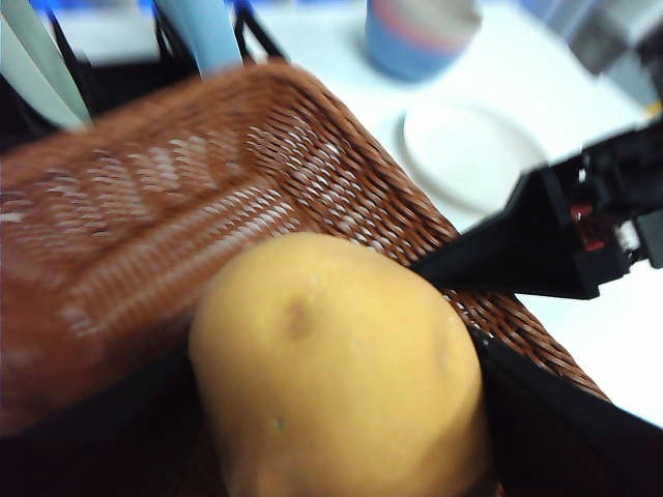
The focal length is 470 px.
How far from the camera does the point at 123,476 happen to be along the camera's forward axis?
0.086 m

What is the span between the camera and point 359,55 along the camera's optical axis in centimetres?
69.5

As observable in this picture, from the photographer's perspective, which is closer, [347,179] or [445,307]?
[445,307]

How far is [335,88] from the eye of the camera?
0.627 metres

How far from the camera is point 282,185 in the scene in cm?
33.1

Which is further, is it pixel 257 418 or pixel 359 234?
pixel 359 234

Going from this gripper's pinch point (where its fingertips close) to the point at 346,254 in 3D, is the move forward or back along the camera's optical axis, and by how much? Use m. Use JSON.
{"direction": "back", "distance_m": 0.027}

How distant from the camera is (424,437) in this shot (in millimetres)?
88

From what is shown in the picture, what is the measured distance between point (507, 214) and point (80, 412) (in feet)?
0.667

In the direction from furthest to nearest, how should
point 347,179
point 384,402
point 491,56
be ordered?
point 491,56, point 347,179, point 384,402

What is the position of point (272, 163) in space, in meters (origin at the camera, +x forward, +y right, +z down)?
(0.325, -0.046, -0.060)

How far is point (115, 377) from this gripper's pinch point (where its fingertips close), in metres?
0.172

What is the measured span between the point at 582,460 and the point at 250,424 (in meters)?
0.058

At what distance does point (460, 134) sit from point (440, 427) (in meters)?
0.597

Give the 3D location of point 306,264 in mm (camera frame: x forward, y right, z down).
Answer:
(100, -7, 3)

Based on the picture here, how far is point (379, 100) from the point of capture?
640mm

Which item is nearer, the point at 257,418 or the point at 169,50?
the point at 257,418

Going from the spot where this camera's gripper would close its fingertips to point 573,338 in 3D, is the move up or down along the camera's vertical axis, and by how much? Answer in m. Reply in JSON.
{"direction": "down", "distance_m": 0.064}

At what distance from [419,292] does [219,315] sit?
43 millimetres

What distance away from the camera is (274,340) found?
8.9 cm

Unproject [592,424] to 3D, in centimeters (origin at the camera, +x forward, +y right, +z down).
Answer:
(8.1, 4.3, 3.0)

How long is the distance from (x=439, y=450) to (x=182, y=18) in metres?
0.419

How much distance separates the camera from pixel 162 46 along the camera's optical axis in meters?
0.526

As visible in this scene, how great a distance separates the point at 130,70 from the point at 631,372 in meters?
0.606

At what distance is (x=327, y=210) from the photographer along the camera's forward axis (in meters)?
0.322

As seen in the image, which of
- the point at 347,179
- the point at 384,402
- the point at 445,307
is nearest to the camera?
the point at 384,402

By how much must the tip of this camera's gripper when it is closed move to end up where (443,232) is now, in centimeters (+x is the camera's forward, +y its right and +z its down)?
(14.4, 6.1, -3.7)
